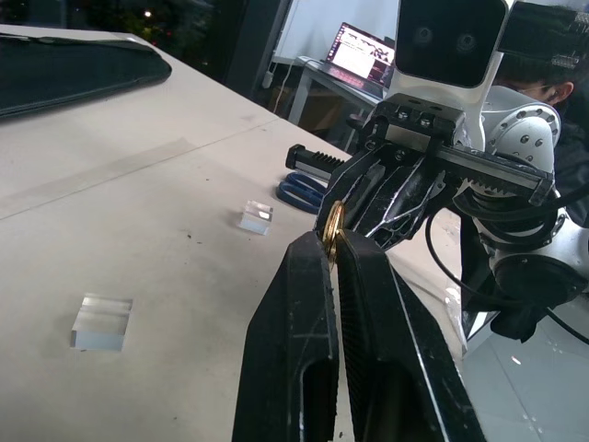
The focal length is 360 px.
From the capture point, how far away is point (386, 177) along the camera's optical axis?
144mm

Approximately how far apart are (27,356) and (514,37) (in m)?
0.283

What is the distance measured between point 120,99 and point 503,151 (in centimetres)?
48.2

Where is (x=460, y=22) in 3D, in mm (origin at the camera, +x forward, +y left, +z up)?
(135, -63, 76)

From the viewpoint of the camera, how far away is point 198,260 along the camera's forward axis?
310 mm

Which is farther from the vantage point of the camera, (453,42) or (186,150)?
(186,150)

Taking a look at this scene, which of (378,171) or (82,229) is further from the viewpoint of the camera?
(82,229)

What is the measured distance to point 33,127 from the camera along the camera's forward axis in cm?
37.4

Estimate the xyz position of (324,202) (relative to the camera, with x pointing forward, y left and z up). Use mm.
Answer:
(126, -11, 7)

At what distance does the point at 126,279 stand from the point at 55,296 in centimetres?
4.6

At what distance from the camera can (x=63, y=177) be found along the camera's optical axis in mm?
331

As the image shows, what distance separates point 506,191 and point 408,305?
0.342 feet

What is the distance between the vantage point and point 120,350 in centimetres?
22.3

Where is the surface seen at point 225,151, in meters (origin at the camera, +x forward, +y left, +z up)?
(0.495, 0.093, 0.098)

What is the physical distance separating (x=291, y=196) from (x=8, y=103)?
1.004 feet

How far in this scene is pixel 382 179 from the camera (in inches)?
5.62

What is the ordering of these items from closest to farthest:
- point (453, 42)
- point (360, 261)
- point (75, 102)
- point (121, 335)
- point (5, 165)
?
point (360, 261) → point (453, 42) → point (121, 335) → point (5, 165) → point (75, 102)

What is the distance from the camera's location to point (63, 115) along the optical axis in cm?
41.4

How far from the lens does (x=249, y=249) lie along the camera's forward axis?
350 mm

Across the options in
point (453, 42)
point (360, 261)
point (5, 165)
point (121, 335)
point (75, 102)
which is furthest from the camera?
point (75, 102)

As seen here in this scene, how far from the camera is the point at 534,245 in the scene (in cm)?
28.4

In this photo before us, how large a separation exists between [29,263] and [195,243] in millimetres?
123

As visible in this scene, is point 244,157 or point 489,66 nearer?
point 489,66
